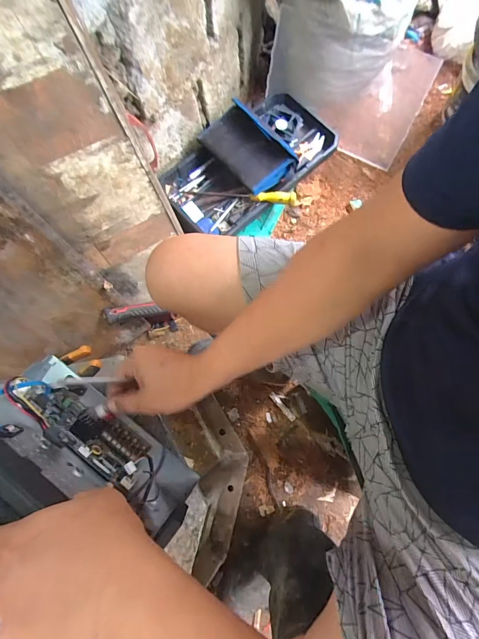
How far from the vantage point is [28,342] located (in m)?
0.703

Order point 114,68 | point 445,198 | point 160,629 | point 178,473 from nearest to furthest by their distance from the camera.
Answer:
point 160,629
point 445,198
point 178,473
point 114,68

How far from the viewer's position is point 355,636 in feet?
1.045

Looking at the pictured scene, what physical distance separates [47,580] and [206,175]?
0.882m

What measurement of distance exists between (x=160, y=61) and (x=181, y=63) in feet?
0.242

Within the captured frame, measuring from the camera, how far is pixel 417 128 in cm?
99.8

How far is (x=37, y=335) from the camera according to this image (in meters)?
0.703

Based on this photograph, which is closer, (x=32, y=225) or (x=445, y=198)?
(x=445, y=198)

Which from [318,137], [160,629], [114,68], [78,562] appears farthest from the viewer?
[318,137]

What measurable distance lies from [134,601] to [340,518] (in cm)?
69.6

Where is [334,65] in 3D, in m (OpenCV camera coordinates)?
(0.257, -0.684, 0.926)

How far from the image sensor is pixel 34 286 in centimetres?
64.9

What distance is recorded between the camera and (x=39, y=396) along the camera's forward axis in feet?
1.292

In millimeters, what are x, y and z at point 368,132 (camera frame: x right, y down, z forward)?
(377, -543, 998)

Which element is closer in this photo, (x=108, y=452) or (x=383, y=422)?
(x=383, y=422)

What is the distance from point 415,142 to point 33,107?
0.973m

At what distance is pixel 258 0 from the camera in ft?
3.135

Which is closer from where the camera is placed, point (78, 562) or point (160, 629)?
point (160, 629)

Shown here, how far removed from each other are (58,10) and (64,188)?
0.235 meters

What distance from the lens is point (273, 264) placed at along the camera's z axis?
0.396 m

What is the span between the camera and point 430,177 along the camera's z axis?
0.232 meters

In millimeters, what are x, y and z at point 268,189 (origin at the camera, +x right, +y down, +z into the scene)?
(71, -316, 833)

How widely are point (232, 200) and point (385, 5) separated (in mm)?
569
